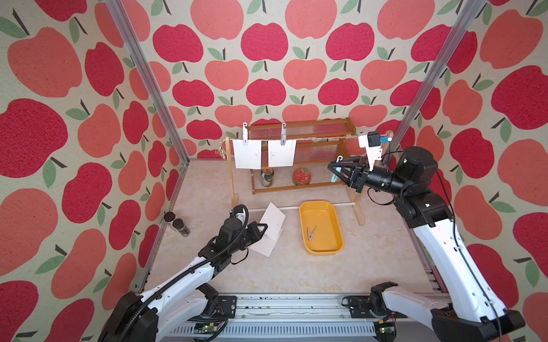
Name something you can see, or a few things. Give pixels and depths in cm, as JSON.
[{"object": "pink clothespin", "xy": [310, 235], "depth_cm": 91.5}, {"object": "yellow plastic tray", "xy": [321, 231], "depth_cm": 93.3}, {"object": "aluminium base rail", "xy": [258, 314], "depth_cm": 74.2}, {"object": "red lid tin", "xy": [301, 176], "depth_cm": 110.2}]
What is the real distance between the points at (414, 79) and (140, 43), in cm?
114.1
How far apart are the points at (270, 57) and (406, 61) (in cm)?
56.3
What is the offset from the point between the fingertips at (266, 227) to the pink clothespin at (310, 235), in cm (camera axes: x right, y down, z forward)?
18.8, 6.0, 9.1
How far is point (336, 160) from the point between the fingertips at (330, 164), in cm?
2.1
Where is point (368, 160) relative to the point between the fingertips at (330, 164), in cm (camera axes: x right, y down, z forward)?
7.4, -0.4, -7.6
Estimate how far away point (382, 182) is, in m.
0.512
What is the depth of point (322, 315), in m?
0.747
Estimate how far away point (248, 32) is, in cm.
79.7
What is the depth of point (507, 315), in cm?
36.7
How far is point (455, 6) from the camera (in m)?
0.722
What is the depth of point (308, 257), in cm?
87.1
